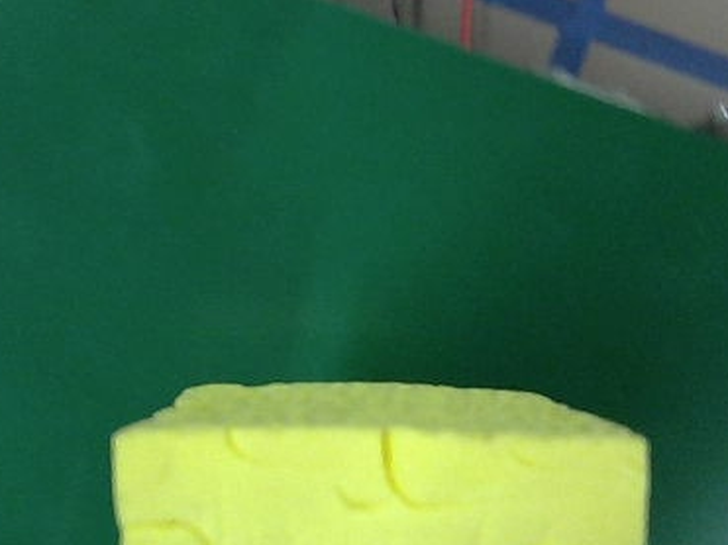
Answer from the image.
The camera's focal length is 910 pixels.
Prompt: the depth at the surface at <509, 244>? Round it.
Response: 20 cm

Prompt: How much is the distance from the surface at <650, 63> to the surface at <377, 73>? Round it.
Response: 8 cm

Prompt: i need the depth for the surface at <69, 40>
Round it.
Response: 18 cm

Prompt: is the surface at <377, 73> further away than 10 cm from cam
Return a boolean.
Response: True

